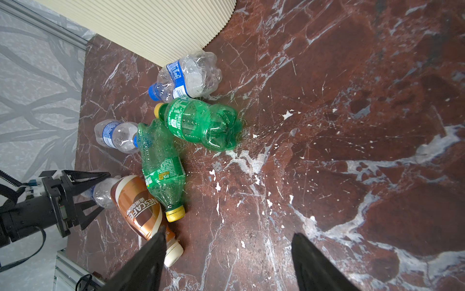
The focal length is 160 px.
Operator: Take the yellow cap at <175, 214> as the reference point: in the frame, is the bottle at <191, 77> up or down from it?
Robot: Up
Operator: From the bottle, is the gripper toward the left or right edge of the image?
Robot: Right
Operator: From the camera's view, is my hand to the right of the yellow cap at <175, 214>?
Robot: Yes
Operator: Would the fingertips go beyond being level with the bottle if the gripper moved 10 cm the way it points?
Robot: No
